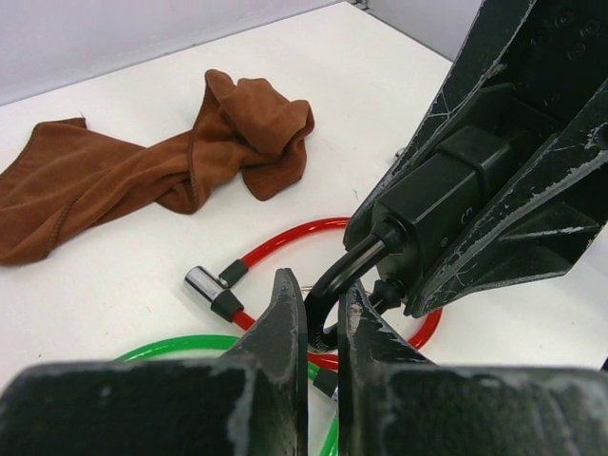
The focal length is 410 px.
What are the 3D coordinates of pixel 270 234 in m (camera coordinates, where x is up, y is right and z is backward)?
(-0.007, -0.036, -0.450)

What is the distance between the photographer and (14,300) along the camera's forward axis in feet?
1.276

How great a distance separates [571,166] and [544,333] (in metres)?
0.339

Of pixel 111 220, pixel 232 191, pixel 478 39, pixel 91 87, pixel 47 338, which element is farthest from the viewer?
pixel 91 87

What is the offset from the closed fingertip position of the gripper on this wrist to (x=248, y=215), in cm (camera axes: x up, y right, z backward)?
(3.3, -7.0, -31.6)

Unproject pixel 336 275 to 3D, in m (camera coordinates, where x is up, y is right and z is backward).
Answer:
(-0.014, 0.010, -0.126)

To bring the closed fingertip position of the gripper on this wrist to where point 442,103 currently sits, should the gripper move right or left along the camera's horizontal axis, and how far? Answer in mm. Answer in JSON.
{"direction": "right", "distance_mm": 42}

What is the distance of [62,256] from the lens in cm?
42.0

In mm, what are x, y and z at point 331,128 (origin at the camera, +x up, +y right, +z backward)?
(138, 39, -569)

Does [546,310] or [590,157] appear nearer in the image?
[590,157]

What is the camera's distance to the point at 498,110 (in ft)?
0.509

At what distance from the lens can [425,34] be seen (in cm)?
81.1

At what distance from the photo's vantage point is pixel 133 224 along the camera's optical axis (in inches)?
17.68

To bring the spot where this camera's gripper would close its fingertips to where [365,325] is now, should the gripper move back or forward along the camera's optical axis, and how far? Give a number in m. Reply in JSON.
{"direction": "back", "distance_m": 0.056}

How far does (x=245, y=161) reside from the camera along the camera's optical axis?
1.606ft

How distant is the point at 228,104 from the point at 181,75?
0.728 feet

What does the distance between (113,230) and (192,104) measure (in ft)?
0.753

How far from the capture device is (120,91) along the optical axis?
59.2cm

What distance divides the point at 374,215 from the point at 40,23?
1.995 ft

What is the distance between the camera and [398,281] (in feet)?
0.465

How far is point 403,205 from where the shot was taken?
0.128 meters

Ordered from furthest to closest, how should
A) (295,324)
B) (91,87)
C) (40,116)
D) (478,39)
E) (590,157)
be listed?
1. (91,87)
2. (40,116)
3. (478,39)
4. (590,157)
5. (295,324)

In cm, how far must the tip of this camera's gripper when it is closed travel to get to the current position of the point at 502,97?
9.7

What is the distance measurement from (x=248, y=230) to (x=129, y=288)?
0.129 metres

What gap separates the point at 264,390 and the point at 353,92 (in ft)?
2.089

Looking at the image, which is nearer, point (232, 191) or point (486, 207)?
point (486, 207)
